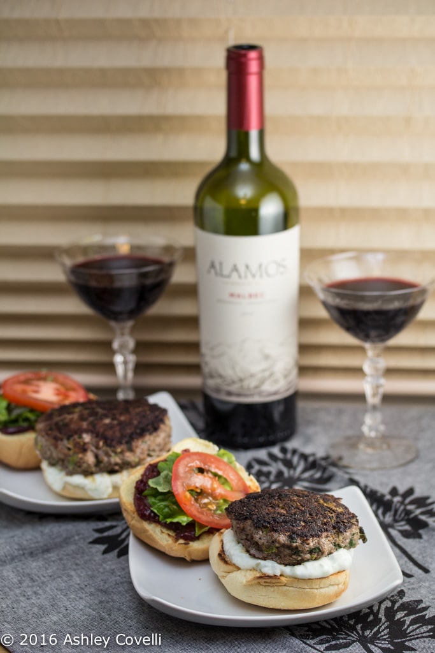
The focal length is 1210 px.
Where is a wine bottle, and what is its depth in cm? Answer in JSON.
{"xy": [246, 276], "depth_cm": 88.8}
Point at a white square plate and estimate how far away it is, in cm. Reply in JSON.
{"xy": [230, 611], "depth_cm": 71.4}
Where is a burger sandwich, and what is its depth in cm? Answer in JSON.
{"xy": [286, 549], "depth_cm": 70.6}
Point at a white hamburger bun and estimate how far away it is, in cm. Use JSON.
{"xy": [158, 528], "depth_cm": 76.6}
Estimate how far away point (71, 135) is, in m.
0.994
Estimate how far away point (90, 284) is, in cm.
92.4
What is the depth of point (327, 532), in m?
0.715
